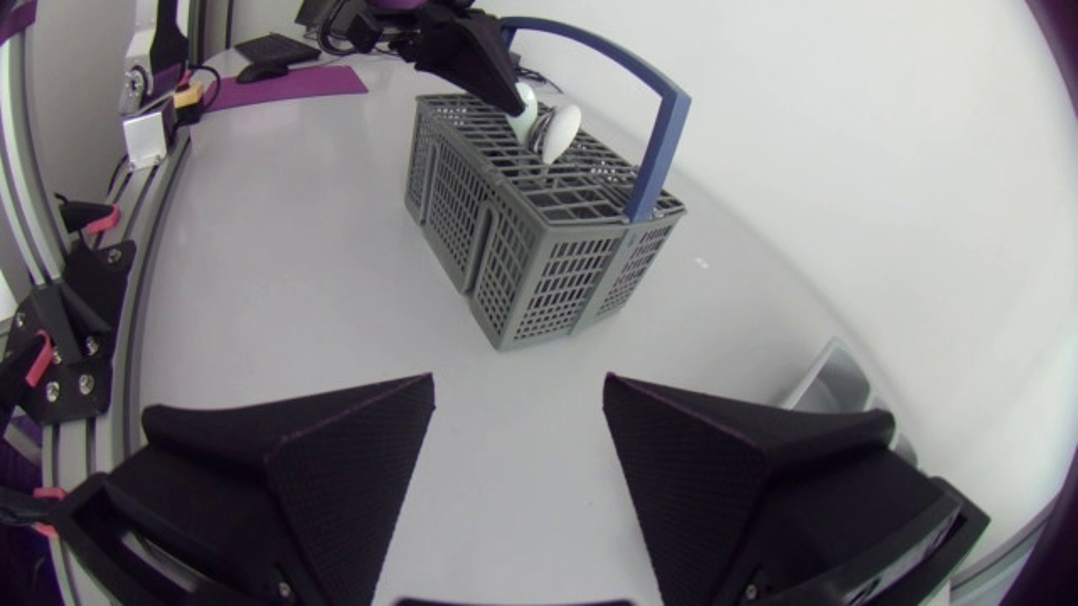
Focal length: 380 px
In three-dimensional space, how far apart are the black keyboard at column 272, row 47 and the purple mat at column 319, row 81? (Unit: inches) ~16.0 inches
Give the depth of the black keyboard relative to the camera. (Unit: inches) Roughly 29.6 inches from the viewpoint.
